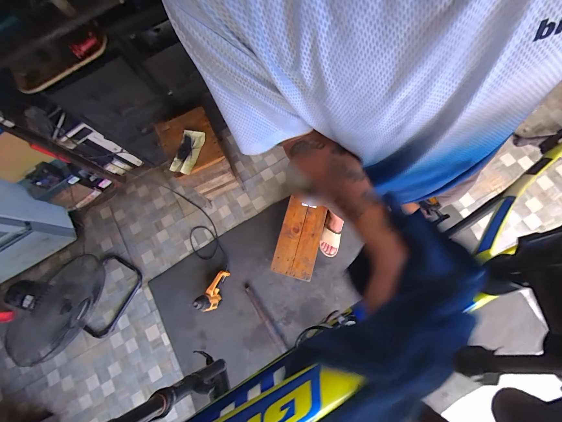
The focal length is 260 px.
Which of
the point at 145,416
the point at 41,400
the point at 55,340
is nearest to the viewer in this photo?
the point at 145,416

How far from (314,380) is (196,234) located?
139.5 centimetres

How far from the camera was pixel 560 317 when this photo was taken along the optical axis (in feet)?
0.52

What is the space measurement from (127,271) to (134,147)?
73.3cm

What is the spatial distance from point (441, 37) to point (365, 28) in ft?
0.18

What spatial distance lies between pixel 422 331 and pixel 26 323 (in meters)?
1.36

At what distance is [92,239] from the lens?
1521mm

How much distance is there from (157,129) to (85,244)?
832mm

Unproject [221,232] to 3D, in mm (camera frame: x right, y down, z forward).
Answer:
(-360, 129, 1565)

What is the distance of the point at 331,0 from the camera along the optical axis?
0.619ft

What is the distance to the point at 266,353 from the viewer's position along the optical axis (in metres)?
1.39

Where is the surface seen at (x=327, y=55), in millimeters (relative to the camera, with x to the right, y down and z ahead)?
(40, -134, 221)

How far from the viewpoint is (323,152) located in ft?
1.29

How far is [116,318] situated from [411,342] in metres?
1.65

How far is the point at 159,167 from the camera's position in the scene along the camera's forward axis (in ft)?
5.54

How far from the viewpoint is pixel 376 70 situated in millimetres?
227

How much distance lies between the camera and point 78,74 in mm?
859

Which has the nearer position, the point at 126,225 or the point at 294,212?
the point at 294,212

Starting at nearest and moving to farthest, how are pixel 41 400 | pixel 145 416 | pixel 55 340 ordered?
pixel 145 416 → pixel 55 340 → pixel 41 400

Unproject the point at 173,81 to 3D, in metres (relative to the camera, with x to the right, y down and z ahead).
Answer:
(-0.510, -0.615, 1.222)

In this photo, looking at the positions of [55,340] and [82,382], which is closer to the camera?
[55,340]

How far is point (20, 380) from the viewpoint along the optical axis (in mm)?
1350
